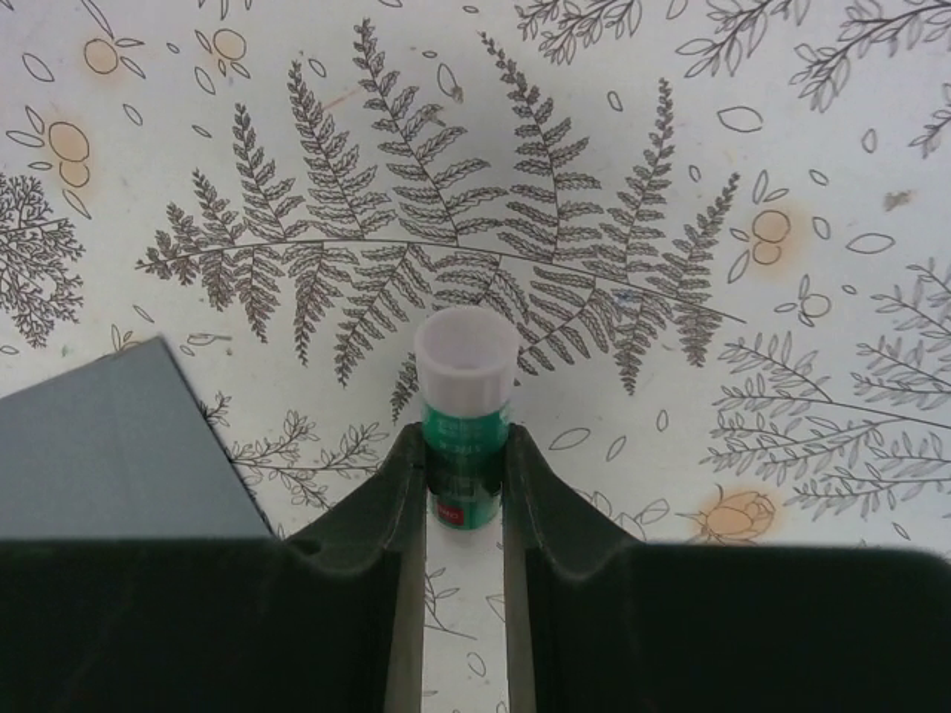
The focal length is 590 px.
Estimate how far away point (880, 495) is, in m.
0.164
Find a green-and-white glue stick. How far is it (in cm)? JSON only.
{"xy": [467, 345], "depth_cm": 11.0}
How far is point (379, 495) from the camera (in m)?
0.098
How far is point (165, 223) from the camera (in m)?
0.156
